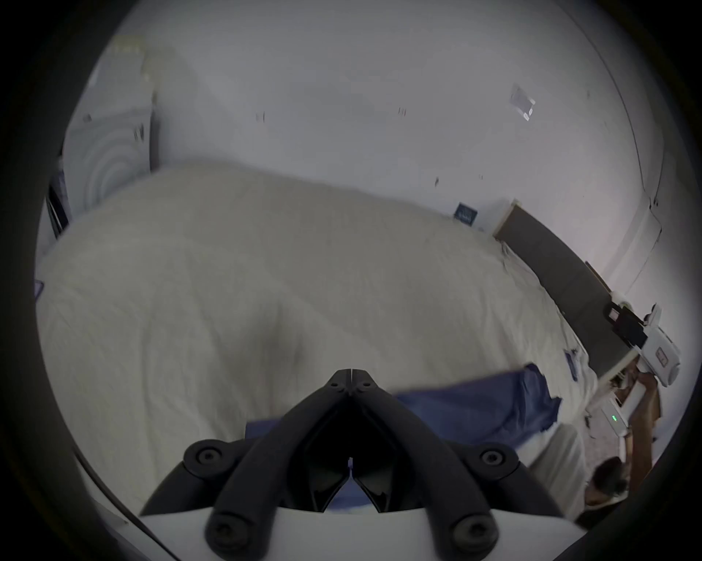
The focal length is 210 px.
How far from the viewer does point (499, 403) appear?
276 mm

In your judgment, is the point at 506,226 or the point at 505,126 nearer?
the point at 505,126

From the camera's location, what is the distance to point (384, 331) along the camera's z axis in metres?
0.356

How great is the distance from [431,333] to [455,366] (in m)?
0.083

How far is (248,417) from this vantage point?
7.52 inches

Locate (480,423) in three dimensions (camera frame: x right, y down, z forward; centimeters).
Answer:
(21.2, 23.6, 24.6)

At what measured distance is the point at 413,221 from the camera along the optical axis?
838mm

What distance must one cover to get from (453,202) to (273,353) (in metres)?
1.276

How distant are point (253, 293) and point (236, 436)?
0.222 m

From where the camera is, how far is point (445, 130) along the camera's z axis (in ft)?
2.705

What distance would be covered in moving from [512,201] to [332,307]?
5.045ft

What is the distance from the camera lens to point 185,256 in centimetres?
31.6

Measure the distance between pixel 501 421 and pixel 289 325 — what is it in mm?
407

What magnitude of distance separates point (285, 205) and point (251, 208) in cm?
11.2

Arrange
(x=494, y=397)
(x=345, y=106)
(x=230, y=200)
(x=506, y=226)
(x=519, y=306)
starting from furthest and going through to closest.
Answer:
1. (x=506, y=226)
2. (x=345, y=106)
3. (x=519, y=306)
4. (x=230, y=200)
5. (x=494, y=397)

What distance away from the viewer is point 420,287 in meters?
0.488

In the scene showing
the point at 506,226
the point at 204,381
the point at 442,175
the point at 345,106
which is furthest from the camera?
the point at 506,226

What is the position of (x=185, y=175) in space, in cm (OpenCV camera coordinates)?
(-64.8, -41.2, 56.6)

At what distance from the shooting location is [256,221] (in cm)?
47.3

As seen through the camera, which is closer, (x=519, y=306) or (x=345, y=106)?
(x=519, y=306)

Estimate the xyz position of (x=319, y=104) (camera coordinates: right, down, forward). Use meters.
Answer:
(-0.147, -0.811, 0.715)

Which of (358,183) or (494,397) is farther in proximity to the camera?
(358,183)

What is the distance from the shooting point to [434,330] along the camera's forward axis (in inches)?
15.58
